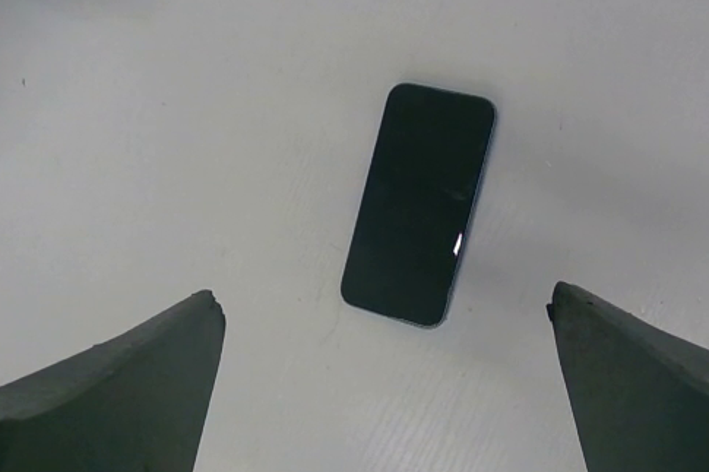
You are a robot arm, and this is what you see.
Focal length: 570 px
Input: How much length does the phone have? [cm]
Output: 14.4 cm
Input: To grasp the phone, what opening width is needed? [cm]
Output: 7.0 cm
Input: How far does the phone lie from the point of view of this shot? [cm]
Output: 35.4 cm
